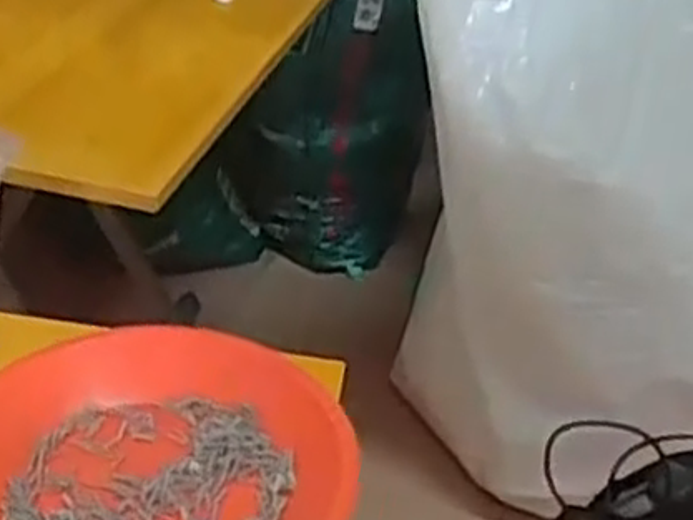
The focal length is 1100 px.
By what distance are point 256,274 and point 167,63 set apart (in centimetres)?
31.3

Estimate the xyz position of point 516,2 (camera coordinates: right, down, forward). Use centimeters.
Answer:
(13.4, -20.5, 88.7)

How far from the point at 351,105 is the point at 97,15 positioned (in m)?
0.343

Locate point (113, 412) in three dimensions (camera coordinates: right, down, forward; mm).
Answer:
(-122, 80, 569)

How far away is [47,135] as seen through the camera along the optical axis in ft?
5.199

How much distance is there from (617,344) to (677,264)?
0.091 meters

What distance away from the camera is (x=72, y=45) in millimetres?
1430

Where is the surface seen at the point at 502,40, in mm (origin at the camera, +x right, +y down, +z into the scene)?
(126, -179, 906)

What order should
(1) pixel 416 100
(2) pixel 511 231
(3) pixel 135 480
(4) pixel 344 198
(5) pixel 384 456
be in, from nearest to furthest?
(3) pixel 135 480 → (2) pixel 511 231 → (5) pixel 384 456 → (1) pixel 416 100 → (4) pixel 344 198

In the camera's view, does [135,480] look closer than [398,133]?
Yes

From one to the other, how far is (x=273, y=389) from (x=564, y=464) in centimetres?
61.0

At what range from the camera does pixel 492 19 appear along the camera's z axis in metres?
0.897

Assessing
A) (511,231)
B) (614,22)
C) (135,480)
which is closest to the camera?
(135,480)

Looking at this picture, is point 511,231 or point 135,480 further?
point 511,231

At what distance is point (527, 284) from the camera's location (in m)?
1.018

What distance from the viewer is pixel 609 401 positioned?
3.485 feet

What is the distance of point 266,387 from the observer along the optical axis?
22.70 inches

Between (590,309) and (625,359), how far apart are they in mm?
60

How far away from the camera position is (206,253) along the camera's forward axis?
142.6cm

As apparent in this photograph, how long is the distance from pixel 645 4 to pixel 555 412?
15.42 inches

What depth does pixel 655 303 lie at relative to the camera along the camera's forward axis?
1.017 metres

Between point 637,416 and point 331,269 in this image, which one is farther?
point 331,269

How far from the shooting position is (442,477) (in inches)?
48.12
